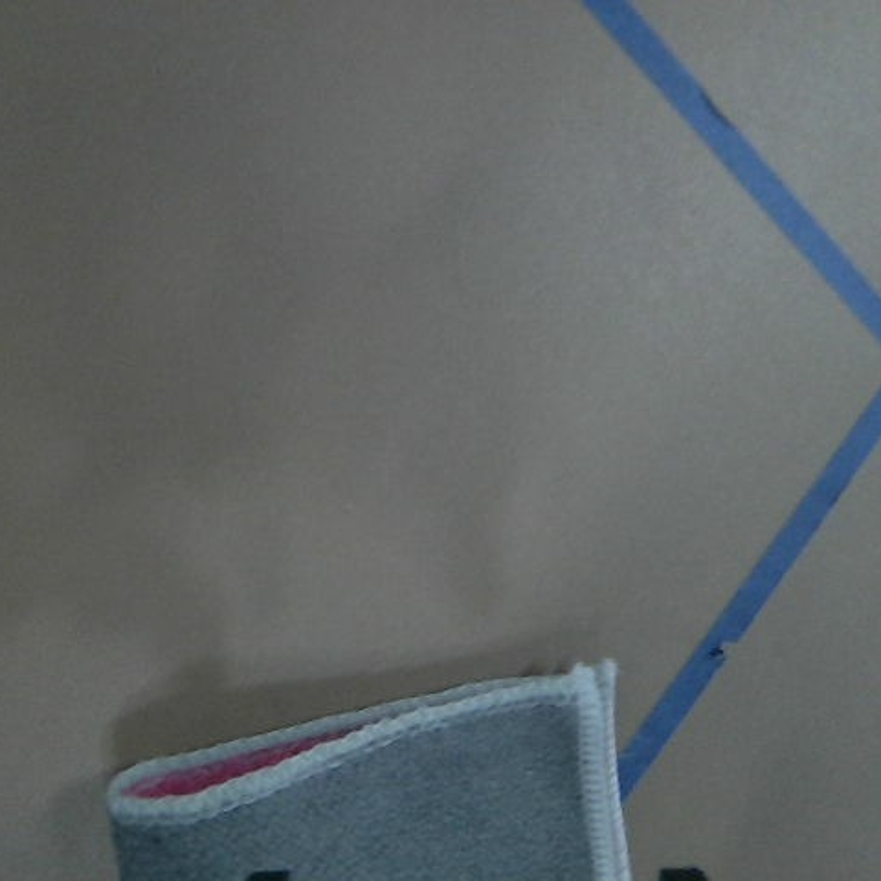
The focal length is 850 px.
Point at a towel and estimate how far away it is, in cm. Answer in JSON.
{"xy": [481, 780], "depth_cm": 21.0}
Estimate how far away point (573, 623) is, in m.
0.222
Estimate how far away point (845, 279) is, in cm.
24.1
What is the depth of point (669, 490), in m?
0.228
